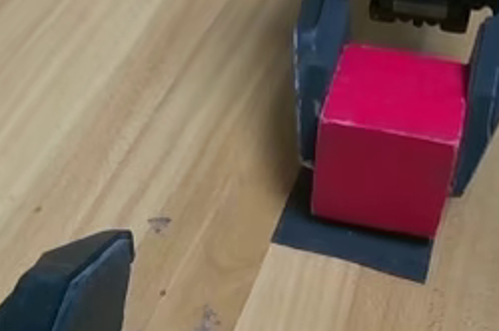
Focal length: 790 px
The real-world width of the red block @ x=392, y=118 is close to 4 centimeters.
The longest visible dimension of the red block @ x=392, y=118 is 6 centimeters.
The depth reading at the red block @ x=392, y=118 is 23 centimeters.
